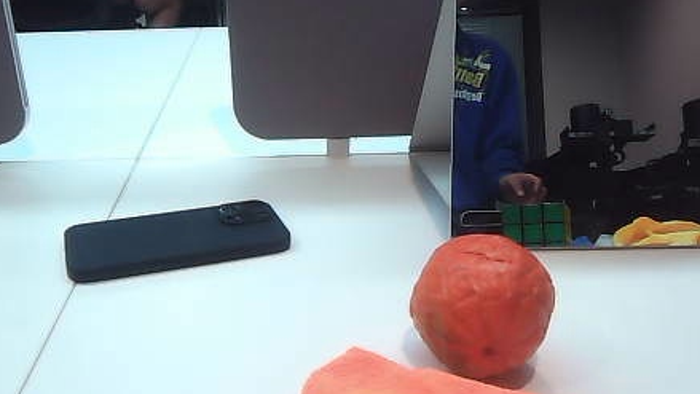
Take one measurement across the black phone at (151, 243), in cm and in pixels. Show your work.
Actual size ~ 16.2 cm
Edge pixels: (65, 256), (285, 224)
Size in pixels = sqrt((285 - 65)**2 + (256 - 224)**2) = 222 px
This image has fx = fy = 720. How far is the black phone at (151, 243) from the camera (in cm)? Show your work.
Distance from the camera = focal length * actual size / size in pixels = 720 * 16.2 / 222 = 52.5 cm
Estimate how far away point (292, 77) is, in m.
0.68
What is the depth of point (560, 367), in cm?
39.7
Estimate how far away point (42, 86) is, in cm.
99.7
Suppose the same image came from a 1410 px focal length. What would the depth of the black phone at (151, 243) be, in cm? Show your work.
Distance from the camera = focal length * actual size / size in pixels = 1410 * 16.2 / 222 = 102.9 cm
